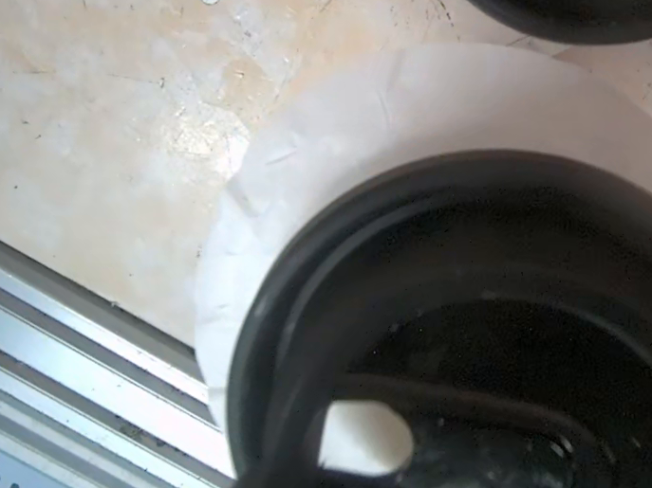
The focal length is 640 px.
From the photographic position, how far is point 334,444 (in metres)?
0.104

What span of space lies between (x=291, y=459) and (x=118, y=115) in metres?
0.265

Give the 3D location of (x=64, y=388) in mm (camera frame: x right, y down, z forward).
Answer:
(-128, 67, 393)

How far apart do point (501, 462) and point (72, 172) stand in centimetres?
29.8

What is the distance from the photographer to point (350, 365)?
98mm

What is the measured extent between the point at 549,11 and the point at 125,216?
0.274 m

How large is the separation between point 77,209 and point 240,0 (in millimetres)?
129

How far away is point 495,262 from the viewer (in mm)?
87

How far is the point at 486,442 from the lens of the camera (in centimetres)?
9.7

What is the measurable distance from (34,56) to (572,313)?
1.032 feet

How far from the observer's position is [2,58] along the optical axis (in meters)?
0.341

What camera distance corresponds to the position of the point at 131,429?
15.32 inches

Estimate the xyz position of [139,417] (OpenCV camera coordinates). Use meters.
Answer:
(-0.089, 0.082, 0.384)

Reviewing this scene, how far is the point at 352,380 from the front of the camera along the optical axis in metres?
0.098

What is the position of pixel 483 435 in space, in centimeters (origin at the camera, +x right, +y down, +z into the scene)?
(2.4, 2.7, 9.7)

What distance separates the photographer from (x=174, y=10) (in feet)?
1.022

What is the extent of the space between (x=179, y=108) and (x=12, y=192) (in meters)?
0.095

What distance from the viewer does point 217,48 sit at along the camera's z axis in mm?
311
